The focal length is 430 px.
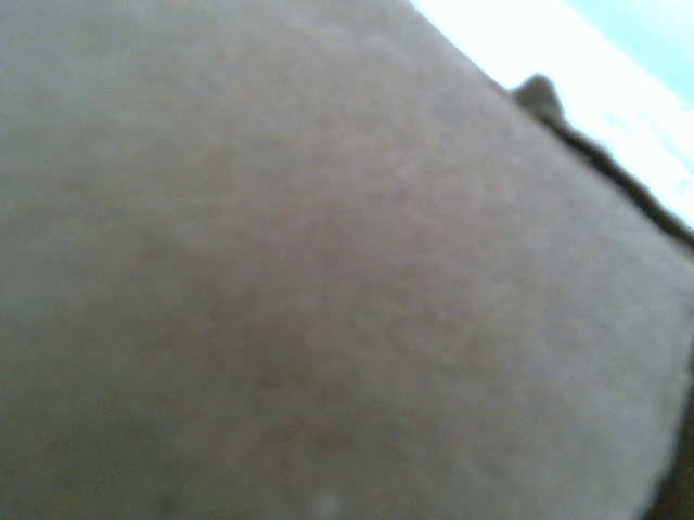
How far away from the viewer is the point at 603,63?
0.995 feet

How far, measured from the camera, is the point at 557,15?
0.30 m

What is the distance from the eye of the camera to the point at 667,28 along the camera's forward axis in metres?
0.31

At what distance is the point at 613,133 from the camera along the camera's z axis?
0.28 meters

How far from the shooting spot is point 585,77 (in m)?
0.29

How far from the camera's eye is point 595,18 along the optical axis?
317mm

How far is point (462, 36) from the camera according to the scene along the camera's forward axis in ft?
0.87

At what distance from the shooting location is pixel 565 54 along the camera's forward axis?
0.960 feet
